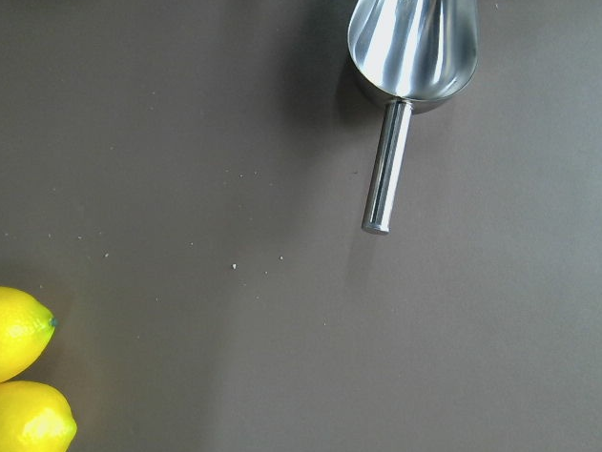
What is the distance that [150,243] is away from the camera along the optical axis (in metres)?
0.342

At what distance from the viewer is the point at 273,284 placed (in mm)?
345

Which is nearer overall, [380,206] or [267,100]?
[380,206]

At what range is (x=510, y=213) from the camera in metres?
0.358

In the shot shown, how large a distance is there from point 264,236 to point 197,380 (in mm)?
121

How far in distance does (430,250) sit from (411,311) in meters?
0.051

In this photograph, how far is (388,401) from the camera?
34.4 cm

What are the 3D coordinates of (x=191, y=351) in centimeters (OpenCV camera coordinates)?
(-8.4, 9.6, 33.9)

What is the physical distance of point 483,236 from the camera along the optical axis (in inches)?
14.00

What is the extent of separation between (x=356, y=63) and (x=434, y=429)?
0.284 metres

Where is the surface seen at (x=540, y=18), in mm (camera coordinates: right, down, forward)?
(201, -175, 369)

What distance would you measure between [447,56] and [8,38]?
34.3 cm

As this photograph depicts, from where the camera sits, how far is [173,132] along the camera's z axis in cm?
34.8

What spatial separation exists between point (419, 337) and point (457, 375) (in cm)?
4.3

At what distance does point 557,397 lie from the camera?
0.352m

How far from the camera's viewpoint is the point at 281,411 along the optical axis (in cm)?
34.0

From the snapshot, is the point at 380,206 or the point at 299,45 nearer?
the point at 380,206

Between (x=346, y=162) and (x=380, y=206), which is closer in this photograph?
(x=380, y=206)

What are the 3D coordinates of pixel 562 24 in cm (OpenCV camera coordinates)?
(22.0, -17.0, 37.0)

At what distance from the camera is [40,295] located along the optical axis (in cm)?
33.6

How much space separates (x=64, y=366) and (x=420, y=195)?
0.305 meters
